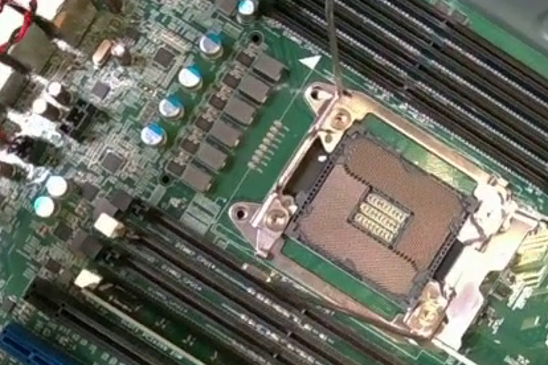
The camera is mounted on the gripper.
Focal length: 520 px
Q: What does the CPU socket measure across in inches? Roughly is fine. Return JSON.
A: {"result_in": 3}
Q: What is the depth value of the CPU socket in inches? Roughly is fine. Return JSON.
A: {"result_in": 8}
